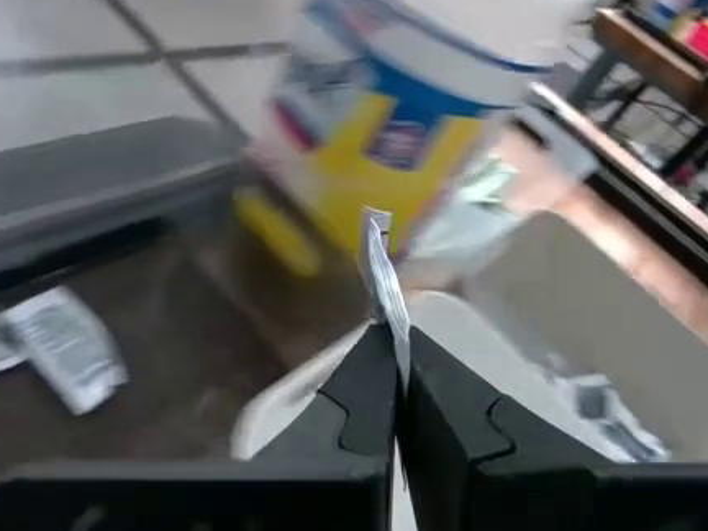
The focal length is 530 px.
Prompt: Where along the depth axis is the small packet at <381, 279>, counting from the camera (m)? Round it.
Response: 0.11 m.

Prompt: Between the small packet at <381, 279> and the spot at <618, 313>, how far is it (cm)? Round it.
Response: 29 cm.

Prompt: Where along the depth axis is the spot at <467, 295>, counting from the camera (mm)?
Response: 361 mm.

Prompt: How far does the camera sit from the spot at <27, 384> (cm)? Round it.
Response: 22 cm.

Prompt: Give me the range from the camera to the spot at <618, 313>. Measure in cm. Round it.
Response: 35 cm.

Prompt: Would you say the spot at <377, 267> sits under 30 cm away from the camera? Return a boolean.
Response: True

